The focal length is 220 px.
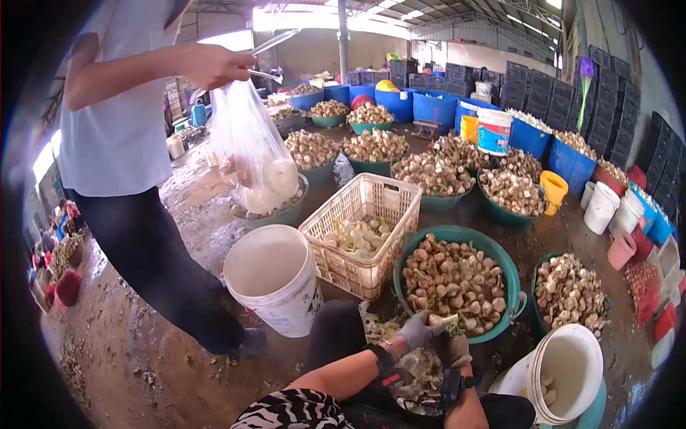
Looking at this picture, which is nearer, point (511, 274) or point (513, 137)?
point (511, 274)

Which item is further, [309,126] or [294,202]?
[309,126]

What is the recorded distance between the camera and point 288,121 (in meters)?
1.782

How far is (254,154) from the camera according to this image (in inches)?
15.98

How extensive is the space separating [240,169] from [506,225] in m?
1.384

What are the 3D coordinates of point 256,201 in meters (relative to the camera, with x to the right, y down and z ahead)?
(-0.221, -0.042, 0.442)

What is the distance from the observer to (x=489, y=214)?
3.911 ft

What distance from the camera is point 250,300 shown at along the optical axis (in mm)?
551

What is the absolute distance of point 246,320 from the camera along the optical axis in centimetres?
80.6

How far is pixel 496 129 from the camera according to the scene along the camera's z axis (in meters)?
1.311

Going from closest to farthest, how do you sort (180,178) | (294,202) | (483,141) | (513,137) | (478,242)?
(478,242)
(294,202)
(483,141)
(513,137)
(180,178)

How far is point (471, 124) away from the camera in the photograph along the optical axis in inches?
68.68

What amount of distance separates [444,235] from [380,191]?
1.379 ft

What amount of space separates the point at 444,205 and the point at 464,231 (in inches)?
12.01

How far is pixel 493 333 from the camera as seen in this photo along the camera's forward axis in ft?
1.934

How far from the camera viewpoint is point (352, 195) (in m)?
1.129

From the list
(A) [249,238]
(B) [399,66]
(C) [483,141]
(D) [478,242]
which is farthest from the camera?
(B) [399,66]

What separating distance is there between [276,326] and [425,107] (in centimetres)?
247.5

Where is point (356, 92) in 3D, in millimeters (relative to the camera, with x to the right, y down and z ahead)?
(-37, -1874, 2838)

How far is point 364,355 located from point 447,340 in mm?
206

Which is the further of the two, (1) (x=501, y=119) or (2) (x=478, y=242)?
(1) (x=501, y=119)

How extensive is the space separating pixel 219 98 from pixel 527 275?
143.0 centimetres

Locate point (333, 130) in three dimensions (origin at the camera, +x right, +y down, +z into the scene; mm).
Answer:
(-315, -1123, 2598)
